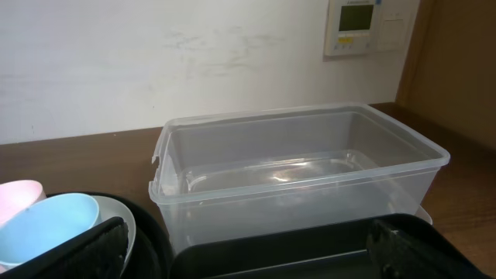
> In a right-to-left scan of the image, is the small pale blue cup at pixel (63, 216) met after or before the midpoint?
After.
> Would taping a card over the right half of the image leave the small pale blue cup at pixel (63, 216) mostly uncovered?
Yes.
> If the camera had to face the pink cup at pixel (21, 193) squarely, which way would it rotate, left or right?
Left.
